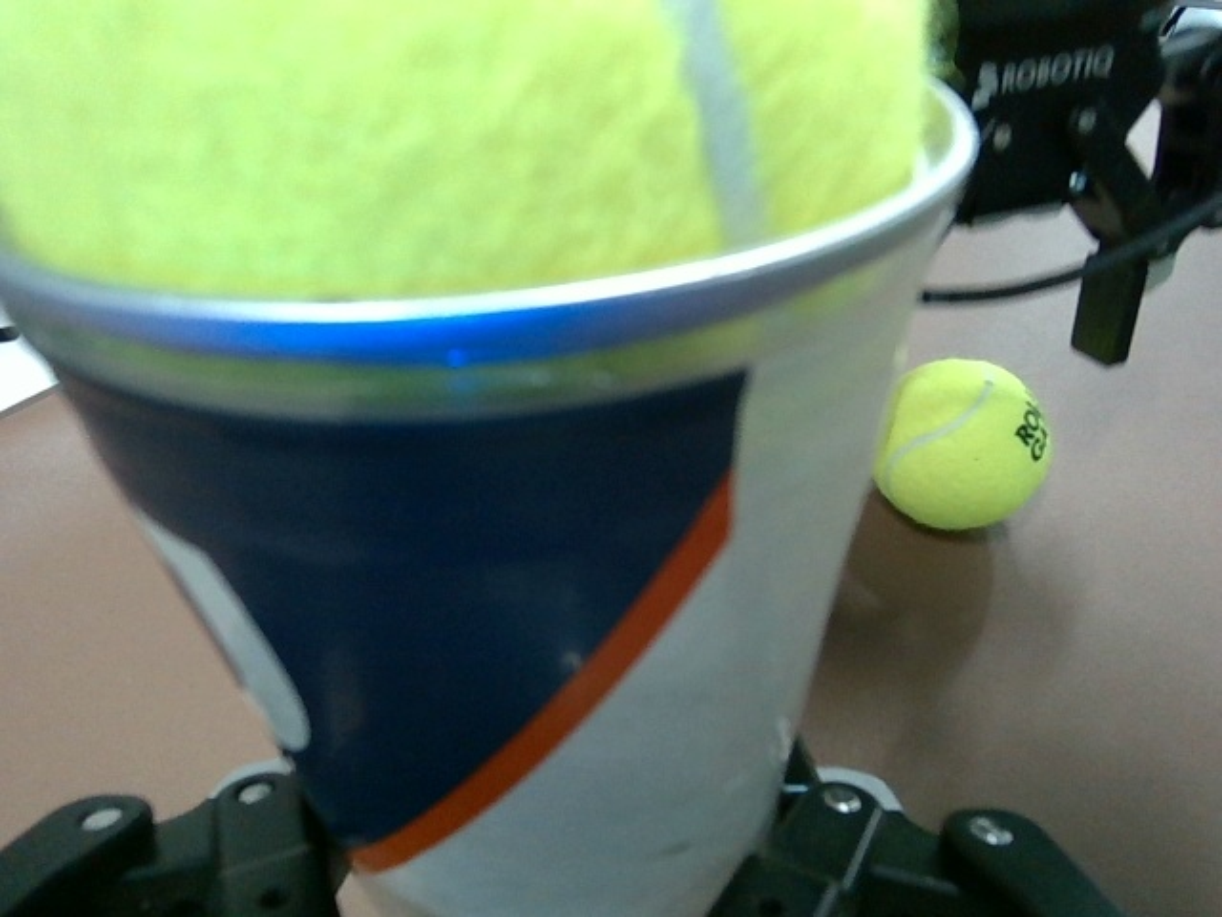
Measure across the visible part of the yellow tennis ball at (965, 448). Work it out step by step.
Physical span ≈ 6.6 cm
Opposite edges: (945, 529), (988, 364)
Span in pixels = √((988 − 945)² + (529 − 364)²) = 171 px
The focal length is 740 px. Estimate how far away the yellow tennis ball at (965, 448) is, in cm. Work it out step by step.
Depth = focal length × physical span / span in pixels = 740 × 6.6 / 171 = 28.6 cm
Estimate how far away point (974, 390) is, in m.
0.28
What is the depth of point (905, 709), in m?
0.25
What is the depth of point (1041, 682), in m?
0.26
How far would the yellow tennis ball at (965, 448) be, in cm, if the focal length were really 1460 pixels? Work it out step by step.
Depth = focal length × physical span / span in pixels = 1460 × 6.6 / 171 = 56.4 cm
